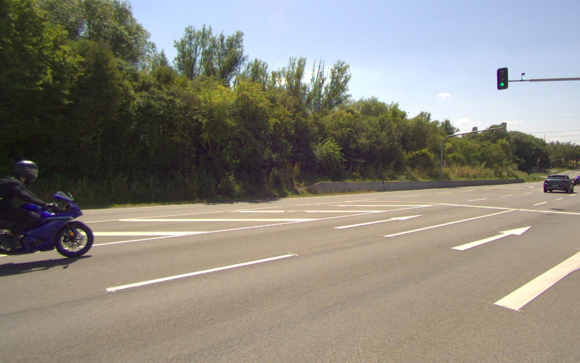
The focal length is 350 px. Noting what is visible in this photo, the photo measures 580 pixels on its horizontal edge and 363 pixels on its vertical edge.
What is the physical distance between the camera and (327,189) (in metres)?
26.6

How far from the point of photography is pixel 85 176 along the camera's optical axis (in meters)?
17.3

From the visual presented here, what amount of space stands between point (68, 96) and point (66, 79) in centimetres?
81

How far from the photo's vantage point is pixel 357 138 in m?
32.4

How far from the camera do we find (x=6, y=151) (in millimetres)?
16472

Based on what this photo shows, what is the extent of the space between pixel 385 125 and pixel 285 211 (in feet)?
87.4

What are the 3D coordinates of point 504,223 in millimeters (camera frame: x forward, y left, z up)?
(9948, -6241, -1187)

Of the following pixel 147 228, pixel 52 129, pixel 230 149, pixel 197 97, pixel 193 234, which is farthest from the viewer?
pixel 230 149

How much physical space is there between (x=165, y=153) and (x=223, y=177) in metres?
3.53

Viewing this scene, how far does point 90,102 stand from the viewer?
54.3 feet

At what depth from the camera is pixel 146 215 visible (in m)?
11.8

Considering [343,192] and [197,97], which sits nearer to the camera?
[197,97]

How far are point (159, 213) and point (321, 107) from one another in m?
29.8

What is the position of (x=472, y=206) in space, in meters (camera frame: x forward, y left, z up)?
(14.84, -7.92, -1.04)

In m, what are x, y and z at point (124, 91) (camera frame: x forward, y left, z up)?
(18.63, 8.76, 4.59)

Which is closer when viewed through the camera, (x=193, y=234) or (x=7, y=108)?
(x=193, y=234)

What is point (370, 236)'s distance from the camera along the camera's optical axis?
803 cm

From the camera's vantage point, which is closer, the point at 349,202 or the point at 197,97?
the point at 349,202

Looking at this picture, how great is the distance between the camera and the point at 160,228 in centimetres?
897

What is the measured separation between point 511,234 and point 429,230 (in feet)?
6.06

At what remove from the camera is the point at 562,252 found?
256 inches

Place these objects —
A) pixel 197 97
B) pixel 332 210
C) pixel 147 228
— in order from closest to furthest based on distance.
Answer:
1. pixel 147 228
2. pixel 332 210
3. pixel 197 97

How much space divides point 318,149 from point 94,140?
51.2 ft
